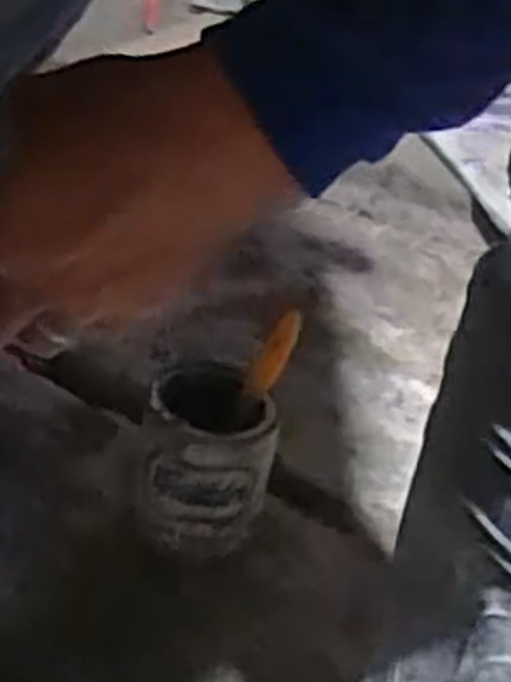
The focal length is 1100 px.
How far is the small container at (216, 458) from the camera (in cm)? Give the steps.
Edges: (204, 359), (204, 557)
True span ≈ 15.1 cm
Span in pixels = 557 - 359 = 198 px
Distance = focal length · true span / span in pixels = 1100 · 15.1 / 198 = 83.9 cm
